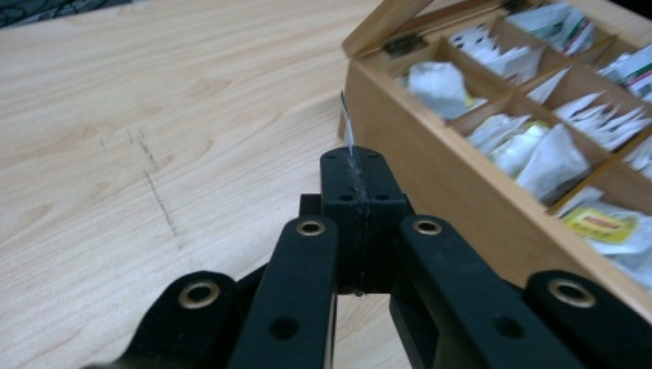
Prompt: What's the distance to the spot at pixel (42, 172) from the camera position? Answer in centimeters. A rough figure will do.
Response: 24 cm

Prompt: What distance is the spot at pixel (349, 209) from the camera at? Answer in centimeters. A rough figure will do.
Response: 9 cm

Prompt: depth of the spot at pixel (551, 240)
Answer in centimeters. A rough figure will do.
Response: 16 cm

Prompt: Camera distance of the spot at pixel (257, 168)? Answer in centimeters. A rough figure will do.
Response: 26 cm

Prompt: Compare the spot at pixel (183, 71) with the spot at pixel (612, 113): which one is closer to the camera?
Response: the spot at pixel (612, 113)

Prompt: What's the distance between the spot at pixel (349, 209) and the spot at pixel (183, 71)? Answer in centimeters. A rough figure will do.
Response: 29 cm

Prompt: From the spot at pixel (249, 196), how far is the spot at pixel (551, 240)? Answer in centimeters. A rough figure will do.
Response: 18 cm

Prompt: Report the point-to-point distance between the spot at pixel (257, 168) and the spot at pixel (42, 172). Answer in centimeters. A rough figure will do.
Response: 15 cm

